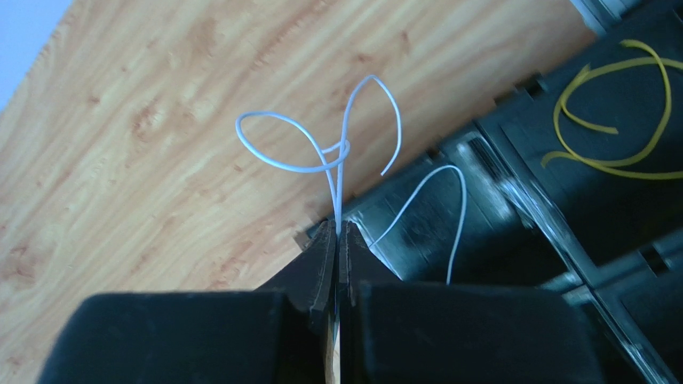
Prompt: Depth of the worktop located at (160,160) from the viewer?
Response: 37.5 centimetres

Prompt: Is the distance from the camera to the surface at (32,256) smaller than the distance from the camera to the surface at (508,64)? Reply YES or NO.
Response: NO

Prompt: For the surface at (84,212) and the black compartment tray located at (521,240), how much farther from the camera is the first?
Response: 14.5 centimetres

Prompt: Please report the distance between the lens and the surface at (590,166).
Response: 25.8 centimetres

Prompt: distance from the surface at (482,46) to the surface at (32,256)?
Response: 60.0 centimetres

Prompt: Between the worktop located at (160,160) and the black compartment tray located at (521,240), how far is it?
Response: 36.3 centimetres

